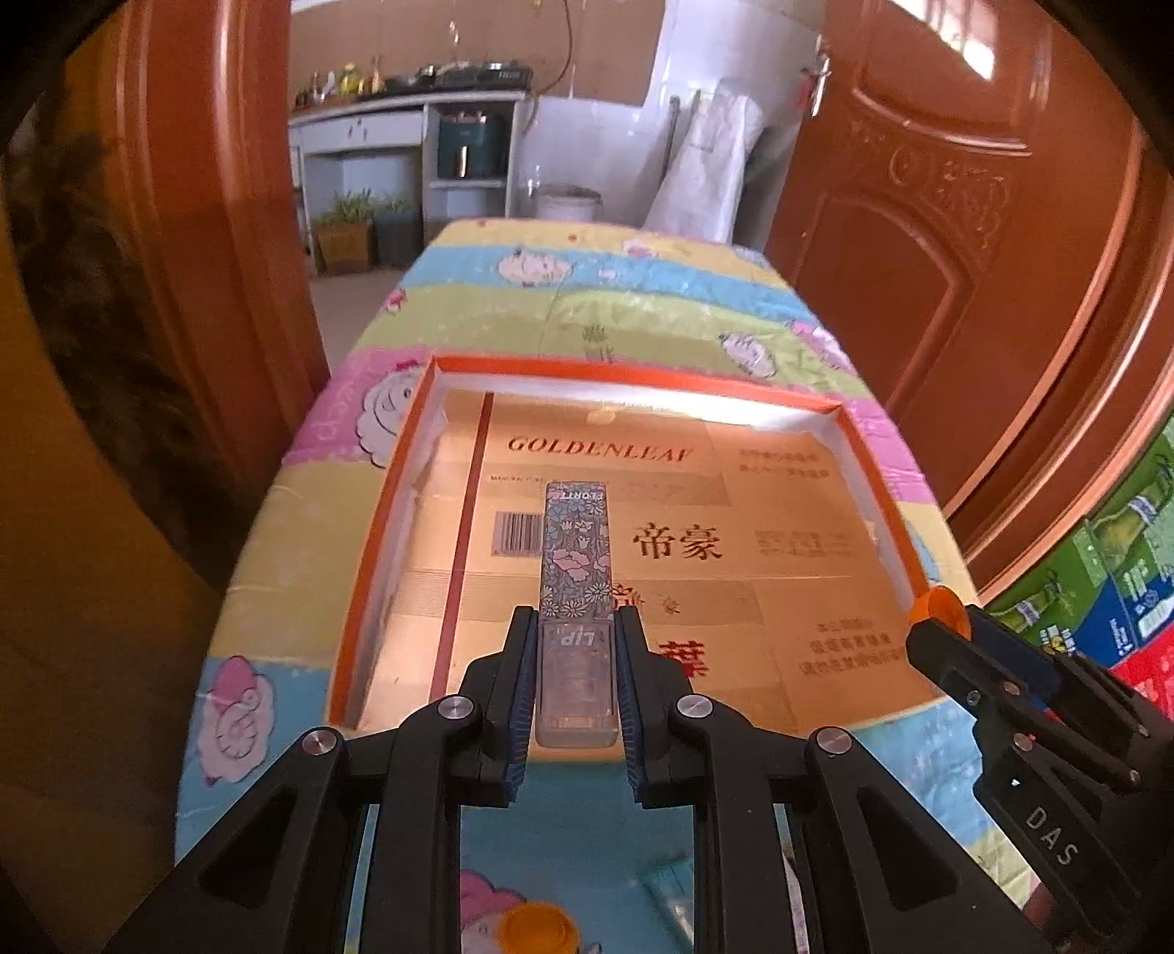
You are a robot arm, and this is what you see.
Because of the orange cap at pixel (939, 604), which side of the frame is the risky lane, left or right? right
If the orange cap at pixel (939, 604) gets towed away from the middle of the image, which side goes first, left or right? right
